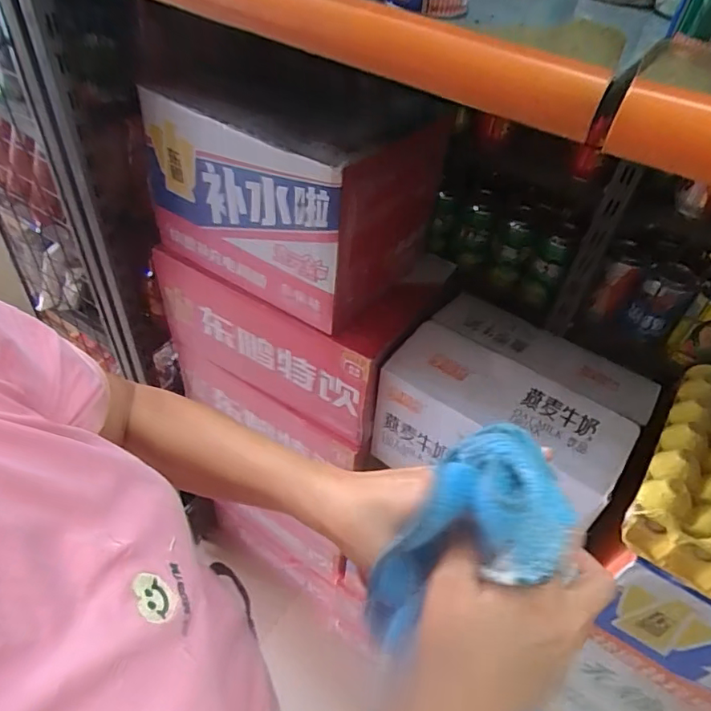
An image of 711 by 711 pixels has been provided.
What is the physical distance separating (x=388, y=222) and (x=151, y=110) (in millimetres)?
372

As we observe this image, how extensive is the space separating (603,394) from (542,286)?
19.0cm

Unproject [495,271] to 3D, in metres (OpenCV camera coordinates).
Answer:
(0.221, -0.132, 0.825)

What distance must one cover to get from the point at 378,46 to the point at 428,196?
0.370 meters

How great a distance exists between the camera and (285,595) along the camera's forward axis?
4.515ft

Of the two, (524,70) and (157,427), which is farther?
(157,427)

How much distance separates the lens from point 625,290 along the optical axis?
755 millimetres

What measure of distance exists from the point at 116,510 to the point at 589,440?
53.3cm

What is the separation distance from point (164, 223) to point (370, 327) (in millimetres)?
378

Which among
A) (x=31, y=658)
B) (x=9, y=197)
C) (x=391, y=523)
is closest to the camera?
(x=31, y=658)

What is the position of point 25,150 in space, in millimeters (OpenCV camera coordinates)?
(-520, -323, 824)

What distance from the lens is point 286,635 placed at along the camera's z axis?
133.4 centimetres

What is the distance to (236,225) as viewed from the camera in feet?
2.355

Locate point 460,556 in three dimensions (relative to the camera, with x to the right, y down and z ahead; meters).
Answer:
(0.055, 0.105, 0.274)

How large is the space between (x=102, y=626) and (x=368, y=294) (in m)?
0.548

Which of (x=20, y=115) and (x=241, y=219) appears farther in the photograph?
(x=20, y=115)

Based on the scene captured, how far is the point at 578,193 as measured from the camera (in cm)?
71.6

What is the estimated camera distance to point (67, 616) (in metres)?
0.232

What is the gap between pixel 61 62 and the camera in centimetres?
65.3

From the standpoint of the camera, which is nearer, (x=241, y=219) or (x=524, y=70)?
(x=524, y=70)

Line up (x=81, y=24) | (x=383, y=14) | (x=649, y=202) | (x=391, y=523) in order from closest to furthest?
(x=391, y=523) < (x=383, y=14) < (x=649, y=202) < (x=81, y=24)

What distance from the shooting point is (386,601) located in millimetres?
310

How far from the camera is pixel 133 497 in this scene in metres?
0.300
